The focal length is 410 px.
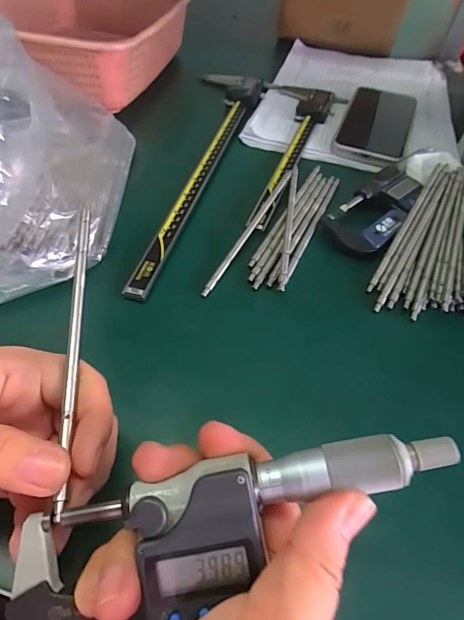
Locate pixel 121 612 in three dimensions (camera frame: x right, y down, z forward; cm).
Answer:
(-3.4, 9.2, 12.5)

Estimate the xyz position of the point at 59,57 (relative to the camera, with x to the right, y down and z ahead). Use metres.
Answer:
(-0.155, -0.226, 0.367)

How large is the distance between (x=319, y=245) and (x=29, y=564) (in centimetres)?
27.4

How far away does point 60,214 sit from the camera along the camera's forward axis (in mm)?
257

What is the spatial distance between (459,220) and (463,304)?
7.1cm

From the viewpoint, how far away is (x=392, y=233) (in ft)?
1.074

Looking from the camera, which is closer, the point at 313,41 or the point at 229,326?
the point at 229,326

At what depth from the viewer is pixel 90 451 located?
159 millimetres

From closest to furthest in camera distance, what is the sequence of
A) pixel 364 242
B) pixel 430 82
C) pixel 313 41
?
pixel 364 242
pixel 430 82
pixel 313 41

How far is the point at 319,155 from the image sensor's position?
414 millimetres

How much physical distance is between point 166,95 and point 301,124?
169mm

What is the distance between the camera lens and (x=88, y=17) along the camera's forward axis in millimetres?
572

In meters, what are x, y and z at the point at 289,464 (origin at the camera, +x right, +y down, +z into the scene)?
(0.020, 0.054, 0.143)

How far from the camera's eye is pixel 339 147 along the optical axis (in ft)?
1.347

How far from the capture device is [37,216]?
243mm

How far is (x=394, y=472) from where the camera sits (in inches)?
5.47

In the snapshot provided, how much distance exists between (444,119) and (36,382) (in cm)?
50.4

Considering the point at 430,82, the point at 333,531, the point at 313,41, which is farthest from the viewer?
the point at 313,41

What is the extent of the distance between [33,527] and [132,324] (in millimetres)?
146

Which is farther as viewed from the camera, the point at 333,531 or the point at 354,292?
the point at 354,292

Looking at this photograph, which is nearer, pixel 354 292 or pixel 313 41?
pixel 354 292

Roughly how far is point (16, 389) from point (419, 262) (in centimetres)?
27.6

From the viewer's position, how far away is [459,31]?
58.2 centimetres
